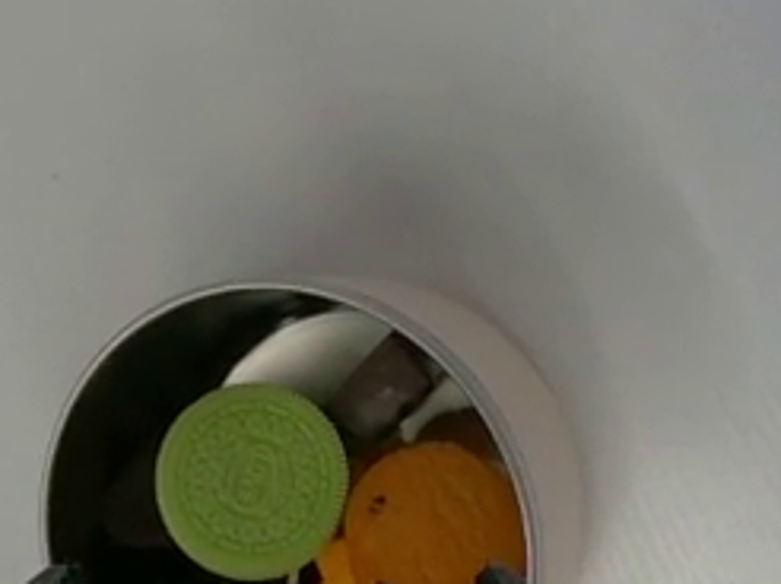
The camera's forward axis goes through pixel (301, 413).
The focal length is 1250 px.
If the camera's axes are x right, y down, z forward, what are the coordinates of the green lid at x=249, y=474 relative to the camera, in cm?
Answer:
(-1.2, 1.4, 28.4)
